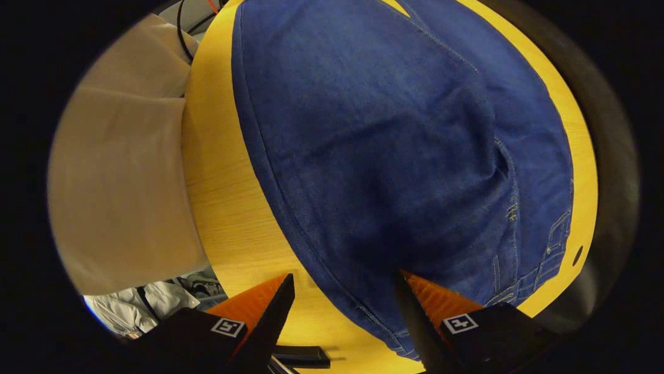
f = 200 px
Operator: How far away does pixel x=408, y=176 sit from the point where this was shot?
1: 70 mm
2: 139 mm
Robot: 2
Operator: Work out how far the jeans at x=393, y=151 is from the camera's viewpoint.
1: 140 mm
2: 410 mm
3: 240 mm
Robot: 1
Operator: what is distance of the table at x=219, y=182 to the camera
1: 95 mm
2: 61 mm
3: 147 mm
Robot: 3
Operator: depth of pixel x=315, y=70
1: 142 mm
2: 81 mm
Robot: 1
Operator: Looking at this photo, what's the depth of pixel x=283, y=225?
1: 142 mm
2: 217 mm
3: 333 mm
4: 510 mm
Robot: 1
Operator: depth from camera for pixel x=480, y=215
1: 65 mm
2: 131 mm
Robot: 2
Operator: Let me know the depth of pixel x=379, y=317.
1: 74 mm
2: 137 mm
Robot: 2
